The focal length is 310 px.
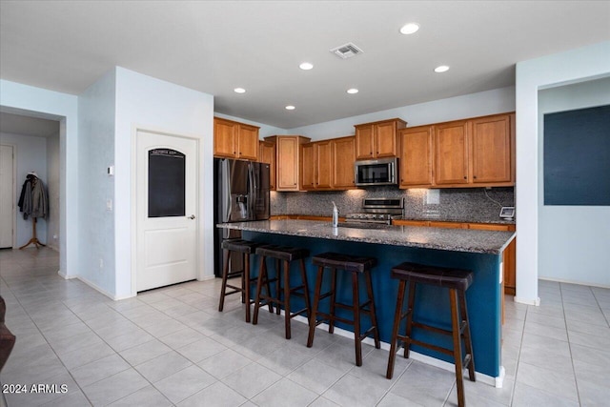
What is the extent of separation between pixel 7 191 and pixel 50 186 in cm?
83

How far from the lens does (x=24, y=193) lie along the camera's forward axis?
23.1ft

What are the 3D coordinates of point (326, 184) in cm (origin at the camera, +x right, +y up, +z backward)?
(40, 36, -582)

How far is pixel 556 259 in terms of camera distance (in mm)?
4277

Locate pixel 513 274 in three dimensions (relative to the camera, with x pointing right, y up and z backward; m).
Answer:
(2.48, -0.85, -3.70)

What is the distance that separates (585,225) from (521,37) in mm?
2764

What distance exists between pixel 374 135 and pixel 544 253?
2957 millimetres

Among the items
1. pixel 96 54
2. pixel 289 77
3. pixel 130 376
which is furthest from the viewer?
pixel 289 77

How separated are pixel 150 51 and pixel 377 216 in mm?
3842

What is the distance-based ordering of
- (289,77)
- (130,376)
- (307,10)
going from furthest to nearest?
(289,77) > (307,10) > (130,376)

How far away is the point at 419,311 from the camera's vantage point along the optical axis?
2195 millimetres

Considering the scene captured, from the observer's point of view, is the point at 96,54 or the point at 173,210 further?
the point at 173,210

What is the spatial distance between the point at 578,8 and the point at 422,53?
120 cm

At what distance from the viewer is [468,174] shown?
13.9 ft

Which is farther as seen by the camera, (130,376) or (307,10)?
(307,10)

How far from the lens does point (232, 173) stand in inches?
185

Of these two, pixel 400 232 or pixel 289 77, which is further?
pixel 289 77

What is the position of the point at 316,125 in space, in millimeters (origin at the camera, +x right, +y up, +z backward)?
(245, 1605, -6375)

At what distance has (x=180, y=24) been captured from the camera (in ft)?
8.63

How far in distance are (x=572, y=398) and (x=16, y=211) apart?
9892 mm

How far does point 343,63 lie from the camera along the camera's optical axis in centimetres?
342

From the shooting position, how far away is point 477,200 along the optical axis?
4.46 m

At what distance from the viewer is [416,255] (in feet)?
7.22
